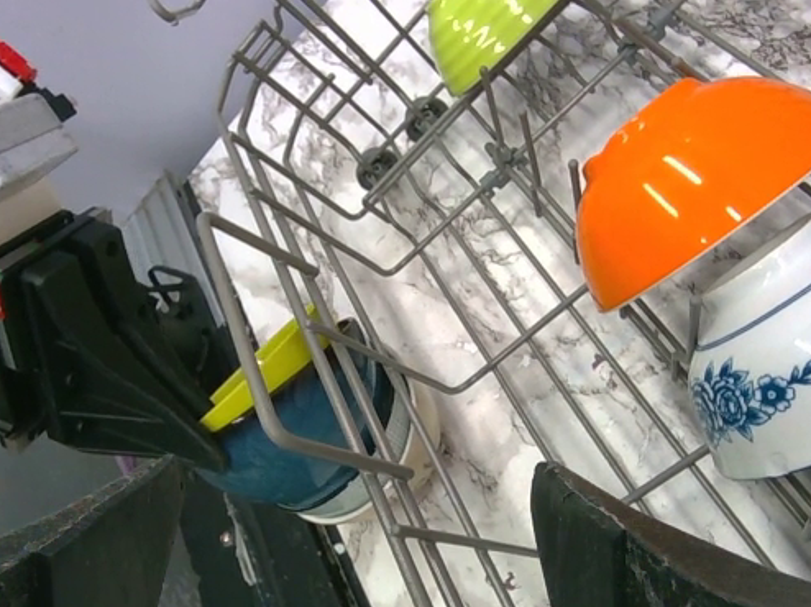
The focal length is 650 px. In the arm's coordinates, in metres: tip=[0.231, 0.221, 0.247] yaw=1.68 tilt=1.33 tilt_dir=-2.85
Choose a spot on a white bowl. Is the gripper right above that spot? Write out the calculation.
White bowl: pixel (793, 366)
Spot straight below the gripper: (647, 573)
Gap right in the picture ≈ 0.088 m
Gap up in the picture ≈ 0.041 m
Picture right, in the arm's axes = (cos(yaw), sin(yaw)) = (cos(1.68), sin(1.68)) = (-0.109, 0.994)
Picture up, in the arm's axes = (-sin(yaw), cos(yaw)) = (-0.994, -0.109)
Move = gap right · picture right + gap up · picture up = 0.088 · (-0.109, 0.994) + 0.041 · (-0.994, -0.109) = (-0.050, 0.083) m
Goal = tip + move = (0.231, 0.221) + (-0.050, 0.083) = (0.181, 0.304) m
Length of the move = √((-0.050)² + 0.083²) = 0.097 m
Lined up (within 0.02 m)? 0.097 ≥ 0.02, so no
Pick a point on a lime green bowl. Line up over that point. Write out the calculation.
Lime green bowl: pixel (476, 27)
Spot straight below the gripper: (647, 573)
Gap right in the picture ≈ -0.011 m
Gap up in the picture ≈ 0.286 m
Picture right, in the arm's axes = (cos(yaw), sin(yaw)) = (cos(1.68), sin(1.68)) = (-0.109, 0.994)
Picture up, in the arm's axes = (-sin(yaw), cos(yaw)) = (-0.994, -0.109)
Move = gap right · picture right + gap up · picture up = -0.011 · (-0.109, 0.994) + 0.286 · (-0.994, -0.109) = (-0.283, -0.042) m
Goal = tip + move = (0.231, 0.221) + (-0.283, -0.042) = (-0.052, 0.179) m
Length of the move = √((-0.283)² + (-0.042)²) = 0.286 m
Lined up to begin with (within 0.02 m)? 0.286 ≥ 0.02, so no
